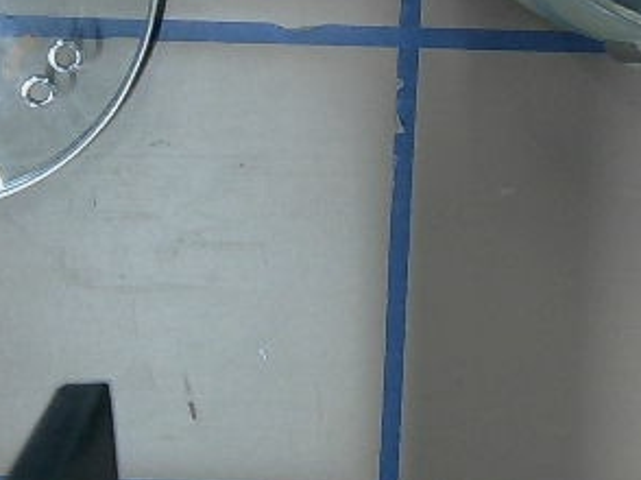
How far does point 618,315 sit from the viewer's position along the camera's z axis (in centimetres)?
51.2

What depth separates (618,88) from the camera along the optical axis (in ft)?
1.58

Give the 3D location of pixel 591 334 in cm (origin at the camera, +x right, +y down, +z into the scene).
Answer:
(13.7, 4.7, 51.6)

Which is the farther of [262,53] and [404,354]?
[404,354]

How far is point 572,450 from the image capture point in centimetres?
53.3

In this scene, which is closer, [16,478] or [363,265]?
[16,478]

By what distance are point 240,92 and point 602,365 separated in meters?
0.23

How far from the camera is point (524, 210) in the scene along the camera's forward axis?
49.9 cm

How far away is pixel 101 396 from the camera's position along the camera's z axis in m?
0.14

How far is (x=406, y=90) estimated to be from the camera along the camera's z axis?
0.48 m

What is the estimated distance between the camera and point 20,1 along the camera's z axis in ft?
1.57

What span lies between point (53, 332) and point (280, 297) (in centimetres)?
11.7

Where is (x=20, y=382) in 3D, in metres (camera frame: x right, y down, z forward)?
(-0.154, 0.073, 0.535)

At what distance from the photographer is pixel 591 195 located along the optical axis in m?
0.50

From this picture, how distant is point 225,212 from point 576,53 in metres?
0.19

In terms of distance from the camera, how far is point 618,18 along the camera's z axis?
1.133ft

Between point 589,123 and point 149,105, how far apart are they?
0.698 feet

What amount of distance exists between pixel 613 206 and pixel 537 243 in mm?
41

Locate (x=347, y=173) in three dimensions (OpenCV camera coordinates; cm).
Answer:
(1.3, -3.3, 49.8)

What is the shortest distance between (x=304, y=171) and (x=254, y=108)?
0.04m

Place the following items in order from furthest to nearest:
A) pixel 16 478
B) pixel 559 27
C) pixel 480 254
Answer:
1. pixel 480 254
2. pixel 559 27
3. pixel 16 478

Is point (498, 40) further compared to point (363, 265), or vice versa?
point (363, 265)

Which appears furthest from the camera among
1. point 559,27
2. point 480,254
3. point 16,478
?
point 480,254
